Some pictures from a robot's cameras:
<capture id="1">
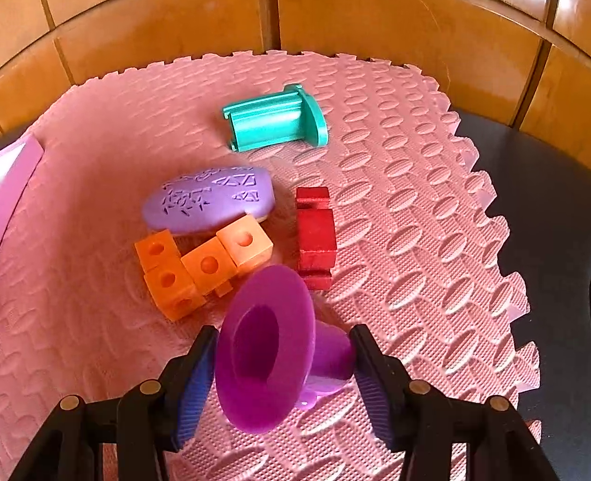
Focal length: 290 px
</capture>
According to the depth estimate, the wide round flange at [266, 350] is 9.5 centimetres from the camera.
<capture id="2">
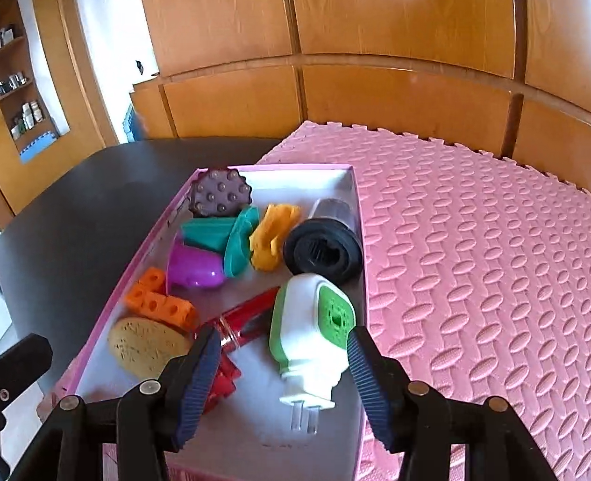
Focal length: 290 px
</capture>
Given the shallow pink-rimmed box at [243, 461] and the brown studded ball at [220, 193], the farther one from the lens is the brown studded ball.
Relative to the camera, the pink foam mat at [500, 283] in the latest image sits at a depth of 20.5 centimetres.
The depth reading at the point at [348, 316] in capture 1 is 13.0 centimetres.
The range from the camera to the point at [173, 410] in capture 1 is 6.5 centimetres.
